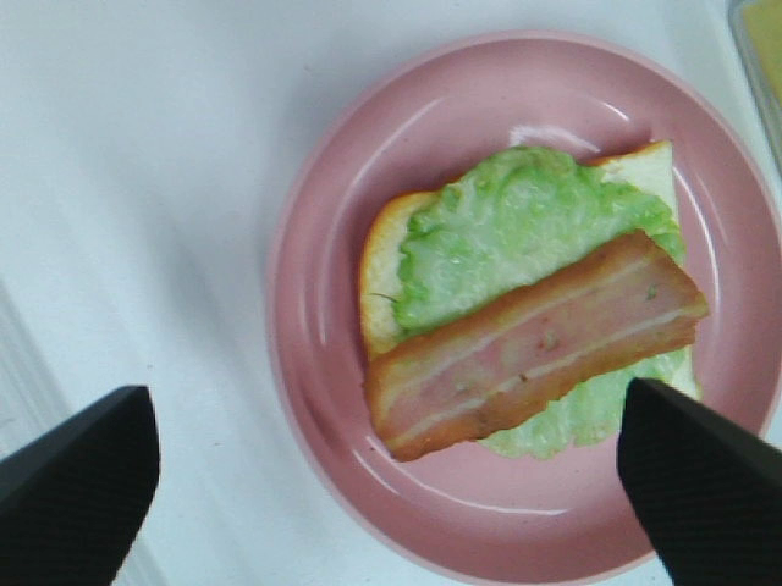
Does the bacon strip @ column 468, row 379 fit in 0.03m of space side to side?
no
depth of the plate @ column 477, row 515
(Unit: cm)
The camera sees the plate @ column 477, row 515 at a depth of 24.8cm.
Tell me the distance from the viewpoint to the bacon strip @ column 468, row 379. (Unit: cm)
In this image, the depth of the bacon strip @ column 468, row 379 is roughly 21.8cm.
